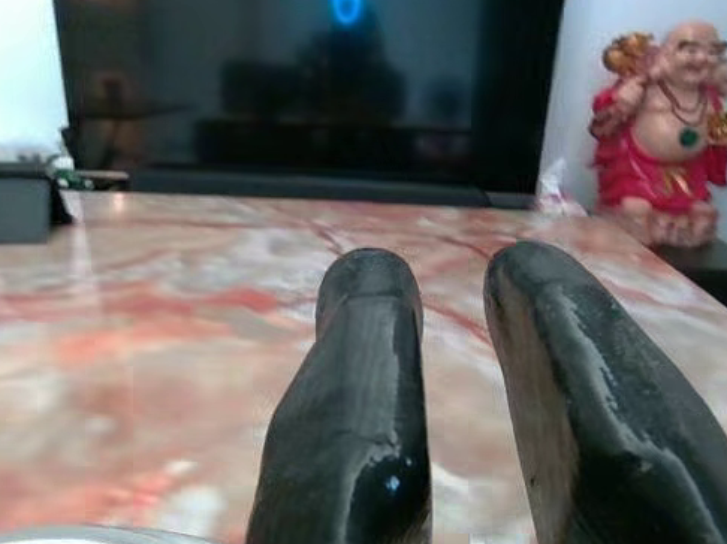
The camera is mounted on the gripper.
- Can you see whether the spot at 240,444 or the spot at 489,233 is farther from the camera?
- The spot at 489,233.
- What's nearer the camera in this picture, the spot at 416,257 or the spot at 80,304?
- The spot at 80,304.
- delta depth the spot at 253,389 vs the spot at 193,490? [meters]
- 0.085 meters.
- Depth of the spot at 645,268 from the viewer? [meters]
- 0.615 meters.
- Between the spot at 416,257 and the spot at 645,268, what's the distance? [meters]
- 0.241 meters.
